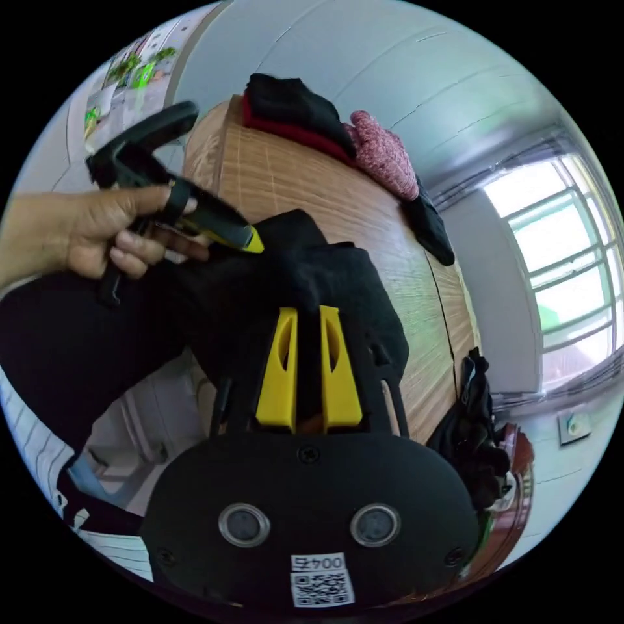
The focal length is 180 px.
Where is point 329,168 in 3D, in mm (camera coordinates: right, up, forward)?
(67, 520, 512)

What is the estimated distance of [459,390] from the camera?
0.71 m

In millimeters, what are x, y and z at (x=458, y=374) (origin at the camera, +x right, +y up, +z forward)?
(756, -293, 723)

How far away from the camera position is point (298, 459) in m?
0.04

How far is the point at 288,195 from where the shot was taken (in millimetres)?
368

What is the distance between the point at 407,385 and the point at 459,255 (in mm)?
2426

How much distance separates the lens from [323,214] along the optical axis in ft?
1.36

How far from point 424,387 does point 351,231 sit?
523mm

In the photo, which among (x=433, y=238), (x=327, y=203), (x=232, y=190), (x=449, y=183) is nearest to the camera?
(x=232, y=190)

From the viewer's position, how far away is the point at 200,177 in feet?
0.98

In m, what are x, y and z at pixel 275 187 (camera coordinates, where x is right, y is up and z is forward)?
(-0.080, 0.296, 0.352)

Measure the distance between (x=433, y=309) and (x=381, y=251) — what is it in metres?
0.37

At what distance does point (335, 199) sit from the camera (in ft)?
1.52

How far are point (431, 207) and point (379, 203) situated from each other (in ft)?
1.79

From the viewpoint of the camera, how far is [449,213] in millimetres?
1872

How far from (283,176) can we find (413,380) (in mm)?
654

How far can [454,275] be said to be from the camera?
112.9 cm

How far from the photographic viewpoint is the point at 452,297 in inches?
36.24

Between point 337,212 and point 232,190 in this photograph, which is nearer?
point 232,190

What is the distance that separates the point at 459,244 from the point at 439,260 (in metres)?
1.62

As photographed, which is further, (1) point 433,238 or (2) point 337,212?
(1) point 433,238

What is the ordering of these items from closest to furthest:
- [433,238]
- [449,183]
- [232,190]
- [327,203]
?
[232,190]
[327,203]
[433,238]
[449,183]

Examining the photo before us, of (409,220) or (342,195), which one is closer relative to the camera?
(342,195)
